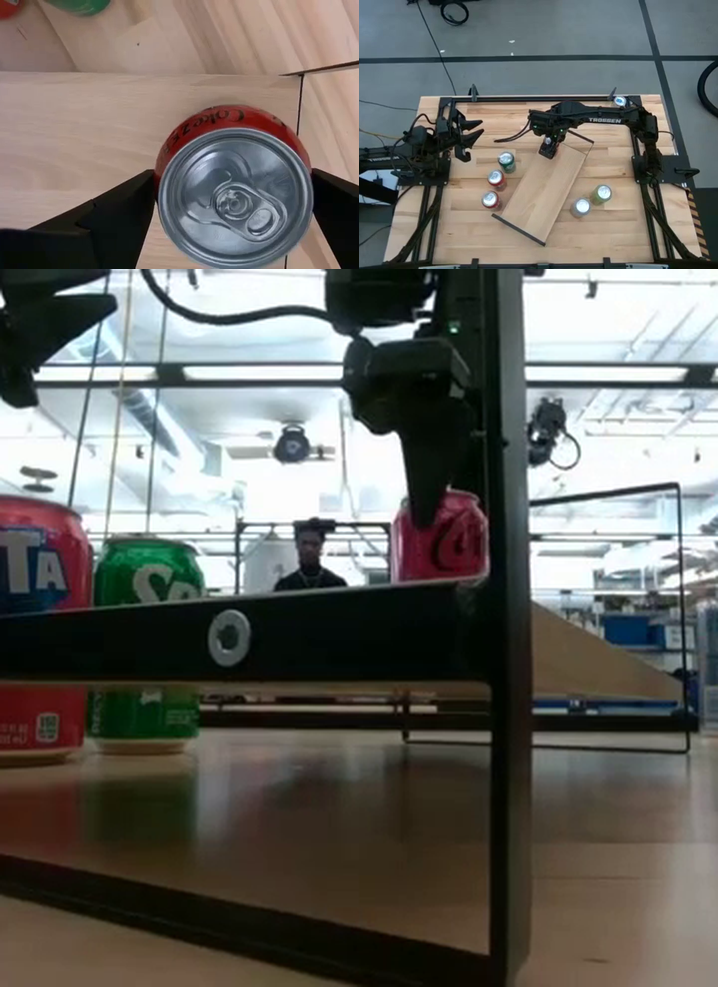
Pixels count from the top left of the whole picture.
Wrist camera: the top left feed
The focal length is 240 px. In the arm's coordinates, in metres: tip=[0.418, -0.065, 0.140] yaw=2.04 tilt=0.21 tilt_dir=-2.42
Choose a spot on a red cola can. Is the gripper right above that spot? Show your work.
Red cola can: pixel (231, 195)
Spot straight below the gripper: (234, 176)
Error right in the image ~ -0.002 m
Error up in the image ~ -0.002 m
Image right, in the arm's axes = (cos(yaw), sin(yaw)) = (cos(2.04), sin(2.04)) = (-0.452, 0.892)
Image up, in the arm's axes = (-sin(yaw), cos(yaw)) = (-0.892, -0.452)
Move = error right * image right + error up * image up = -0.002 * (-0.452, 0.892) + (-0.002) * (-0.892, -0.452) = (0.003, -0.001) m
Goal = tip + move = (0.418, -0.065) + (0.003, -0.001) = (0.421, -0.066) m
Distance to move = sqrt(0.003**2 + (-0.001)**2) = 0.003 m
Lined up (within 0.02 m)? 0.003 < 0.02, so yes
